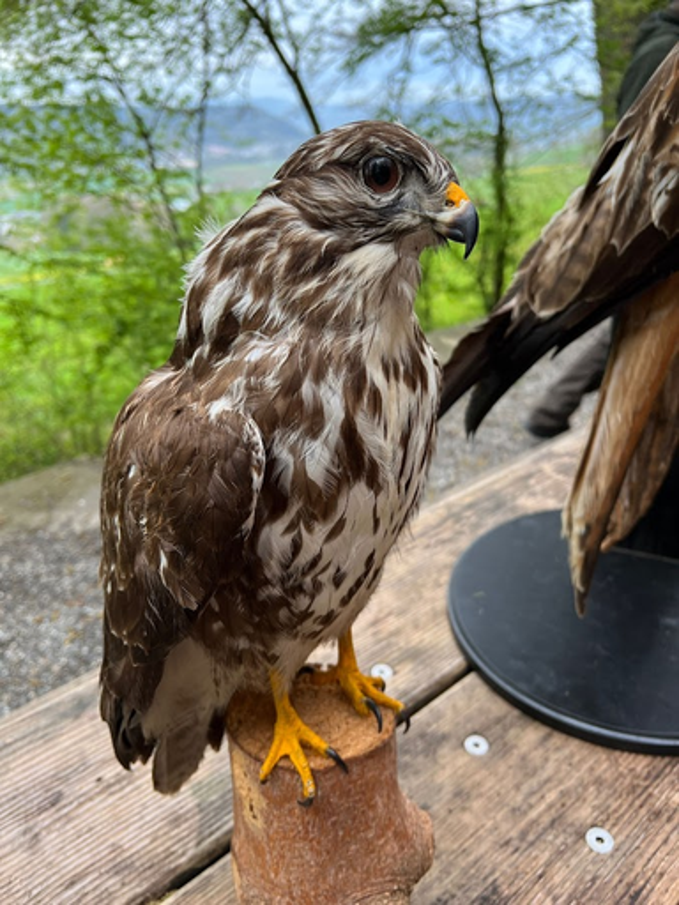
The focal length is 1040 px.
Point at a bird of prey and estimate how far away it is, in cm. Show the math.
Location: (276, 451)
Opposite edges: (160, 790), (382, 122)
Size in the image = sqrt((382 - 160)^2 + (790 - 122)^2) = 704 px
Physical size: about 45.0 cm
Depth = focal length * physical size / size in the image = 1040 * 45.0 / 704 = 66.5 cm
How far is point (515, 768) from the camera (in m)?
0.903
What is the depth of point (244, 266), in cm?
65.6
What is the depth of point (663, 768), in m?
0.889
